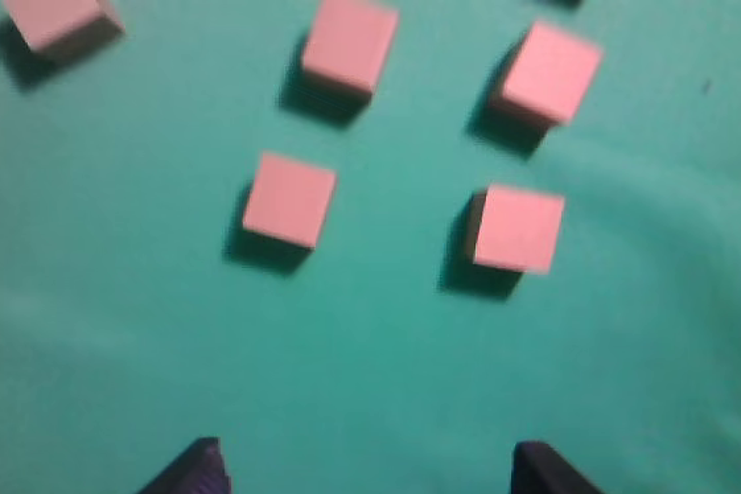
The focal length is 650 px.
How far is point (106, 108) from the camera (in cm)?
28.7
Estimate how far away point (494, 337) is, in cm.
30.2
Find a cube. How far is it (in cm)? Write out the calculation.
Position in the image: (291, 197)
Edges: (278, 238), (300, 163)
Size in pixels = √((300 − 278)² + (238 − 163)²) = 78 px
Real size ≈ 3.2 cm
Depth = focal length × real size ÷ size in pixels = 650 × 3.2 ÷ 78 = 26.7 cm
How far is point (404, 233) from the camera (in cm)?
29.9
